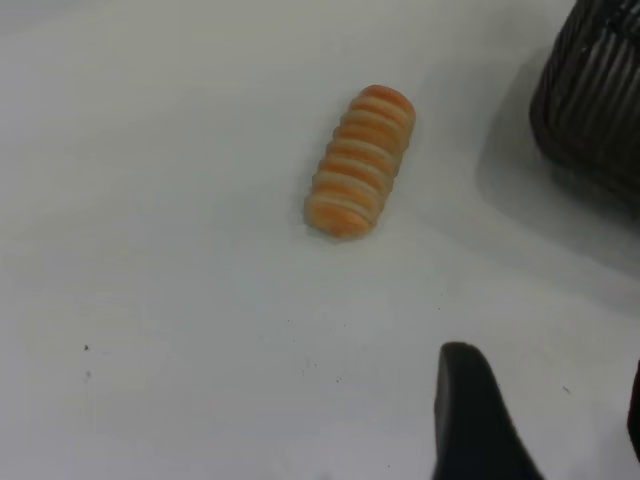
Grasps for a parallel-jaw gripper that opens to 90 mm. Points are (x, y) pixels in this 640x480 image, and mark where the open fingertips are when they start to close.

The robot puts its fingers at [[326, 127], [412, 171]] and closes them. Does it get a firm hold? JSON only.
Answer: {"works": true}

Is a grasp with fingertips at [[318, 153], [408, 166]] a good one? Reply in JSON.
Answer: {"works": true}

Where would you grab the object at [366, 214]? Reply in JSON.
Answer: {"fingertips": [[314, 150], [406, 185]]}

